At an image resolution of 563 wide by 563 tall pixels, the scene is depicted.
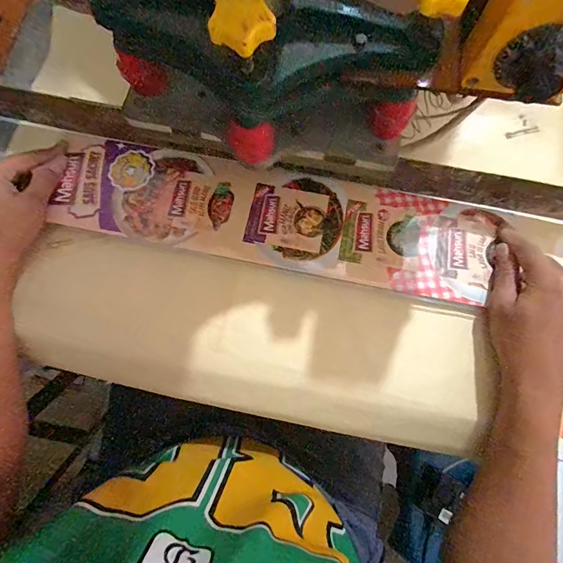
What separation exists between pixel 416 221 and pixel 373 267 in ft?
0.251

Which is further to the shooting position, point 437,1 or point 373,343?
point 373,343

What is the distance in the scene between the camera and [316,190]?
16.73 inches

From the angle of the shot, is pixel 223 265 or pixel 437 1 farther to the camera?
pixel 223 265

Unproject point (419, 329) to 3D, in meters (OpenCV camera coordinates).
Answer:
(0.151, 0.053, 0.393)

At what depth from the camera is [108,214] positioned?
41.2cm

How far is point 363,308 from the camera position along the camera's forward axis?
0.398 m

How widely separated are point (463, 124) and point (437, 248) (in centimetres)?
15.6

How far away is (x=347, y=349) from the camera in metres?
0.394

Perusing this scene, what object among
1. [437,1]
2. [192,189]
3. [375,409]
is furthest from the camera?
[192,189]

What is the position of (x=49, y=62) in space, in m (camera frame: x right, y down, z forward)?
(-0.305, -0.288, 0.472)

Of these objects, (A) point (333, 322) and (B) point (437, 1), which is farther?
(A) point (333, 322)

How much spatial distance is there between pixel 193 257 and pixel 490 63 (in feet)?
1.028

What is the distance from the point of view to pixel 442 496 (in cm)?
41.9

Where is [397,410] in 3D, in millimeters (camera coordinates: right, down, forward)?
(124, 137, 383)

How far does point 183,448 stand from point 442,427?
31.0 centimetres

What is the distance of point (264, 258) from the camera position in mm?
406

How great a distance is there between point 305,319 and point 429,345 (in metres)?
0.139

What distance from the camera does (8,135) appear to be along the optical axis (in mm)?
459

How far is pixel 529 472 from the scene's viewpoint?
371 mm

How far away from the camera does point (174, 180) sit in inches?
16.95

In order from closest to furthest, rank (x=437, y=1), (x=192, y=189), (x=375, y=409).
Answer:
1. (x=437, y=1)
2. (x=375, y=409)
3. (x=192, y=189)

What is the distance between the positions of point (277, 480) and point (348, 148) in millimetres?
365
